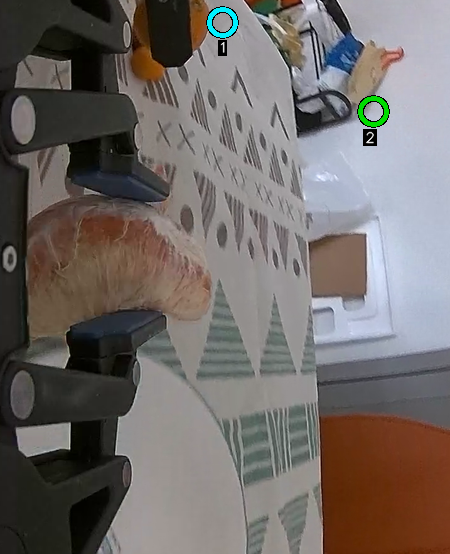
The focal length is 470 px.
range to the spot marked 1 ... 0.44 meters
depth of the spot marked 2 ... 1.81 meters
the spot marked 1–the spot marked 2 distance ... 1.56 meters
